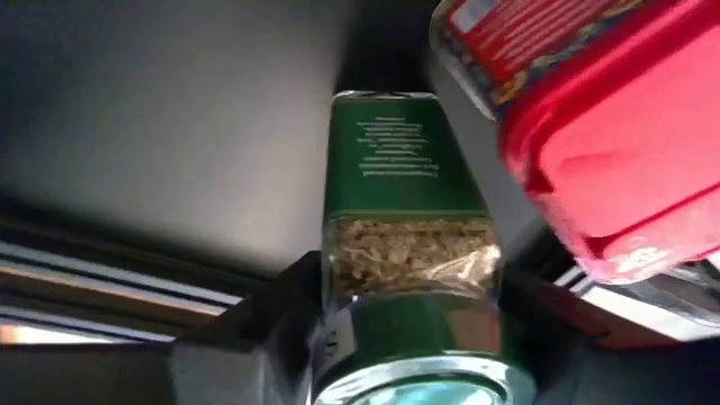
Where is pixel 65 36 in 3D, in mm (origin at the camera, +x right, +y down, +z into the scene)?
(-98, -55, 118)

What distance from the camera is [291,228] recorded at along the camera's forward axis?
0.181 metres

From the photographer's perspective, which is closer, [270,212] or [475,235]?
[475,235]

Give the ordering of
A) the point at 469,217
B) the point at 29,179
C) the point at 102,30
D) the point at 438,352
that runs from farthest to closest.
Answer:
the point at 29,179
the point at 102,30
the point at 469,217
the point at 438,352

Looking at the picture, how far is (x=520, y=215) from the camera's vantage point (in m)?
0.188

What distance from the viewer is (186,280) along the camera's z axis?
19.1 cm

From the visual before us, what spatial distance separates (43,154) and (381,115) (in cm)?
13.7

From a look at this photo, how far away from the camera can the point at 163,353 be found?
3.5cm

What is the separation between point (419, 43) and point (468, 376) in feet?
0.360

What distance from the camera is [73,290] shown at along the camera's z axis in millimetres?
193

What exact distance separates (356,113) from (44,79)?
0.361 ft

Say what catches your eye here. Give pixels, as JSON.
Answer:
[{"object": "red tin", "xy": [574, 134]}]

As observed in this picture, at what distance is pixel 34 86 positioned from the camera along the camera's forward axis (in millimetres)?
127

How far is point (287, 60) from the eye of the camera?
0.430 feet

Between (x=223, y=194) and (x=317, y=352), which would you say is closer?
(x=317, y=352)

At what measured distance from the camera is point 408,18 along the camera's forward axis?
12.5 centimetres

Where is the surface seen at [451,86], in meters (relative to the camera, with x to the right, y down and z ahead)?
(0.033, -0.046, 0.140)
